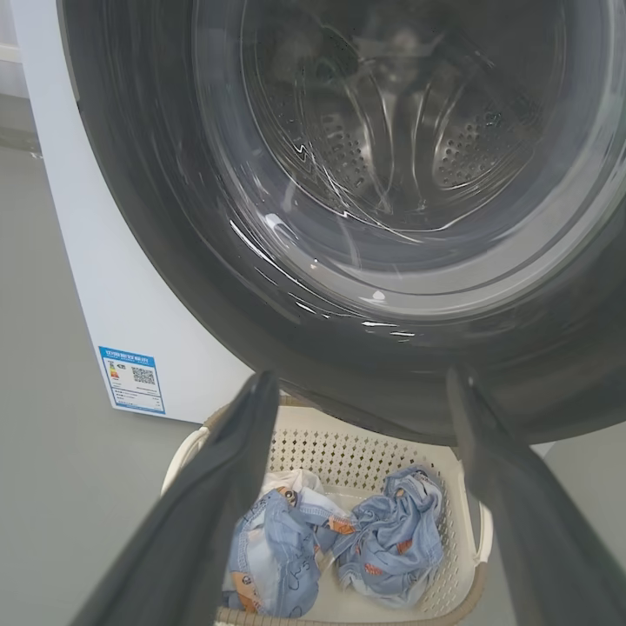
**Check whether the width of the blue garment at (393,553) is under 22 centimetres.**
Yes

**which is deeper the washing machine at (539,192) or the white railing
Tell me briefly.**
the white railing

**How far away does the blue energy sticker sit from the point where this was shot? Tell me briefly.**
Approximately 50.6 centimetres.

**In this picture, how far from the camera is the basket? Answer in a sentence.**
I'd say 53.5 centimetres.

